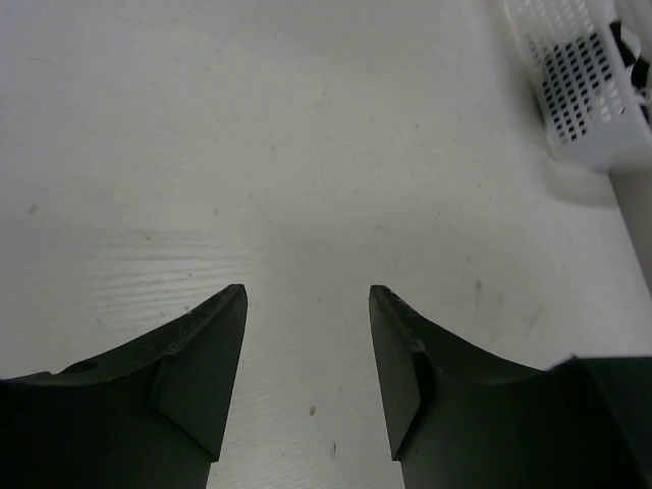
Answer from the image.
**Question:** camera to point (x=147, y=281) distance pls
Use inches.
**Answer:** 8.3 inches

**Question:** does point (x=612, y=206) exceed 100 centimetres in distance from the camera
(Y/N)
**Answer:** N

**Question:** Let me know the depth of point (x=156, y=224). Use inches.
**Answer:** 8.7 inches

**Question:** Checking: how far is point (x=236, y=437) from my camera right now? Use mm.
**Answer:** 214 millimetres

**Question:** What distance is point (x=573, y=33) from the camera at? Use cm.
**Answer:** 44.9 centimetres

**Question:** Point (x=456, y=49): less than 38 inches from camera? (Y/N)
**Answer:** Y

